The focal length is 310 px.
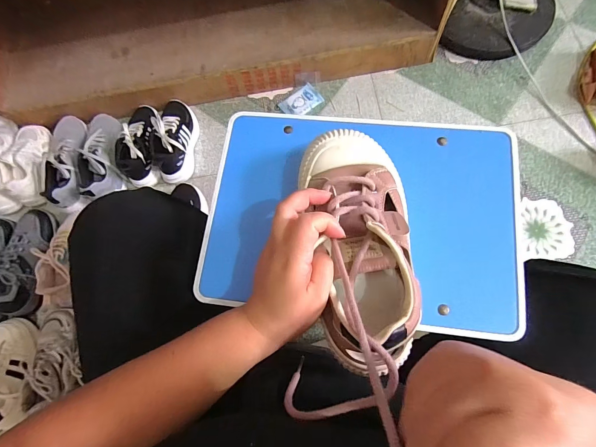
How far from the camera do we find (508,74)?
89.2 centimetres

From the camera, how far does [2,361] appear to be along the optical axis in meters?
0.712

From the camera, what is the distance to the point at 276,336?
250 millimetres

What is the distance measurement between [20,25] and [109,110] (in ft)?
1.229

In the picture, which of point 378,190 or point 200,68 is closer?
point 378,190

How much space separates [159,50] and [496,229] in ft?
3.182

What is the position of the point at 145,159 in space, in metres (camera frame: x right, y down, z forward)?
(-0.401, -0.167, 0.840)

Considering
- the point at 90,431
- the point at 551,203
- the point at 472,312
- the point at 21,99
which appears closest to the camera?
the point at 90,431

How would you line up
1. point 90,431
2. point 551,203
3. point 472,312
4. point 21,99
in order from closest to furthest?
point 90,431 → point 472,312 → point 551,203 → point 21,99

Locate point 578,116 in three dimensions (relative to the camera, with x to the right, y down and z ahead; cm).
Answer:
(77.2, -29.3, 83.0)

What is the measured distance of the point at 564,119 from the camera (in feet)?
2.745

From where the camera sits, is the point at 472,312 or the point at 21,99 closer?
the point at 472,312

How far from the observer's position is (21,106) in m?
0.884

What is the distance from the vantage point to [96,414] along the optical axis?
0.760 feet

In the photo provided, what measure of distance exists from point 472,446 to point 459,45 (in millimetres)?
1087

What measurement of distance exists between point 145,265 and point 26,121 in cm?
86.3

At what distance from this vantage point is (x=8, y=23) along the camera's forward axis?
94.1cm

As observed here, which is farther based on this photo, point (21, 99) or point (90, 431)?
point (21, 99)

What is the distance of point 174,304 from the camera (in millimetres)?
397

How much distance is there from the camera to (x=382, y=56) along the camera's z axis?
0.883 m

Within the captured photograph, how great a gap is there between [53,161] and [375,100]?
0.893m

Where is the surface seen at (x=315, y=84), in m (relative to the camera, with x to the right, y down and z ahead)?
(0.056, -0.408, 0.928)

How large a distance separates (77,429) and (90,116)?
1.001 metres
